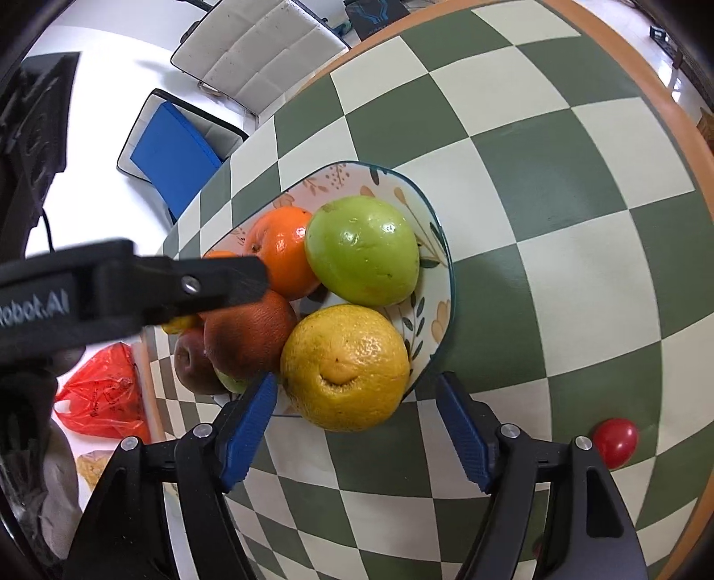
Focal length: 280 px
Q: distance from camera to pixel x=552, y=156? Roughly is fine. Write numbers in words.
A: Eleven centimetres.
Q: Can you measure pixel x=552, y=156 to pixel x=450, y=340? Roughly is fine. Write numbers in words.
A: Thirteen centimetres.
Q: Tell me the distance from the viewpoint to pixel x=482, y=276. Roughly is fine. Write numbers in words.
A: Fourteen centimetres.
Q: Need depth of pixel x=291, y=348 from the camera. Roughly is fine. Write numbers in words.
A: Twelve centimetres.
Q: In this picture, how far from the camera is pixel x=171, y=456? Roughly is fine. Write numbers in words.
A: Six centimetres.
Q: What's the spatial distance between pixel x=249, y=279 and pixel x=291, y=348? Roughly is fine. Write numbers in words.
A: Four centimetres.
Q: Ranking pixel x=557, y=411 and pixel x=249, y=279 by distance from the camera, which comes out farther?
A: Pixel x=557, y=411.
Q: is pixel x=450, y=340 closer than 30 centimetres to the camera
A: Yes.
